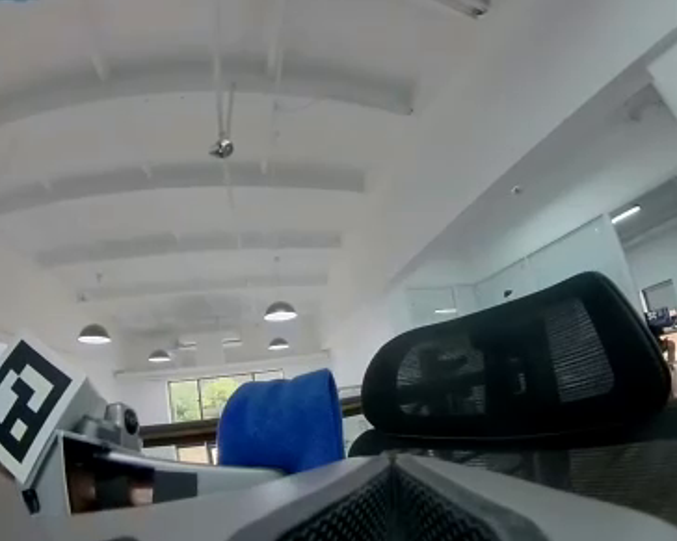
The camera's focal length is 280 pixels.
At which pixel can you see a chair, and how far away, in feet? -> x=575, y=404, 0.6 ft
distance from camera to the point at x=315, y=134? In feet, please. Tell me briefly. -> Looks like 10.5 ft.
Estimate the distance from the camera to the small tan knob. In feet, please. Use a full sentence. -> I can't find the small tan knob in this picture.
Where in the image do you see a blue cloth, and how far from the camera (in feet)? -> x=281, y=421, 0.5 ft
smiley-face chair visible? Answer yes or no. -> No
